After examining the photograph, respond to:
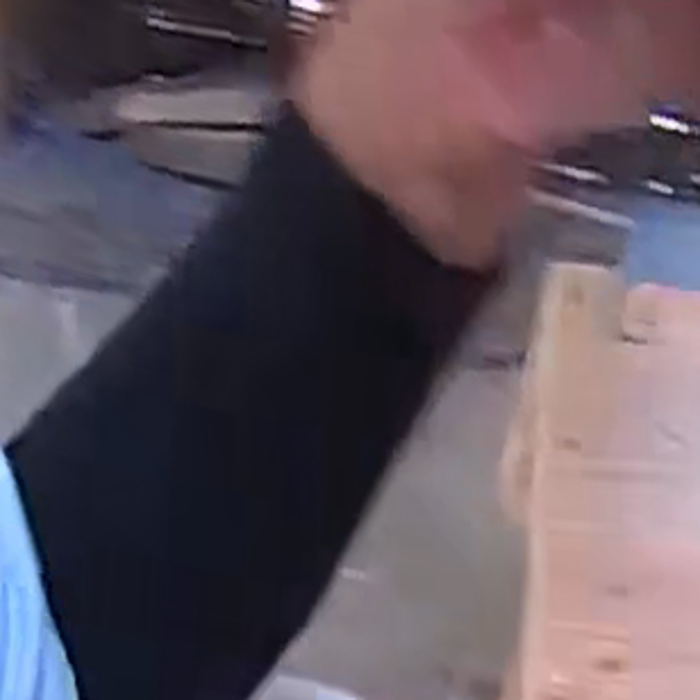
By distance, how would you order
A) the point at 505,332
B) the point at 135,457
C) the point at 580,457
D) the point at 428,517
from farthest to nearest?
the point at 428,517
the point at 505,332
the point at 580,457
the point at 135,457

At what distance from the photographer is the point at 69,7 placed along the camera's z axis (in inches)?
36.57

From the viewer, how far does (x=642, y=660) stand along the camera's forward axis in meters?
0.57

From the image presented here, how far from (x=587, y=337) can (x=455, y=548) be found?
343 millimetres

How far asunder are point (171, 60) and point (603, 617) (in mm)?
514

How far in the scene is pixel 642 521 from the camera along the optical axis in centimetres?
62.5

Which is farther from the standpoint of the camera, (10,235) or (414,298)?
(10,235)

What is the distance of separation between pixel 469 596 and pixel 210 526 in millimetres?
644

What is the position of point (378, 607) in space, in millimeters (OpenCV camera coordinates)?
(20, 182, 1081)

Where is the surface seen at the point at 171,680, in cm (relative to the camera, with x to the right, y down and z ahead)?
(-4.7, 8.8, 40.9)

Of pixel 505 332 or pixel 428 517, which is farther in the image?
pixel 428 517

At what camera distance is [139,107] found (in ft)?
3.02

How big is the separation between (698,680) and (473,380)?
0.37m

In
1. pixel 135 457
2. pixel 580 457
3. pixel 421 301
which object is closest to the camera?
pixel 421 301

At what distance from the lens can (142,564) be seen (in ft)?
1.32

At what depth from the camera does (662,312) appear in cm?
67.9

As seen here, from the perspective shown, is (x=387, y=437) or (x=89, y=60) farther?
(x=89, y=60)

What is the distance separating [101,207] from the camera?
927 millimetres

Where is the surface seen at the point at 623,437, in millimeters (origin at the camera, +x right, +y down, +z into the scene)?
(115, 37, 637)

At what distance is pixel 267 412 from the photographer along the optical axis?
37.3 centimetres

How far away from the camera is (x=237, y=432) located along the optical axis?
1.243 feet

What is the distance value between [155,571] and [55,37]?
23.38 inches

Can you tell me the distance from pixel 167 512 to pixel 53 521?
0.104 ft
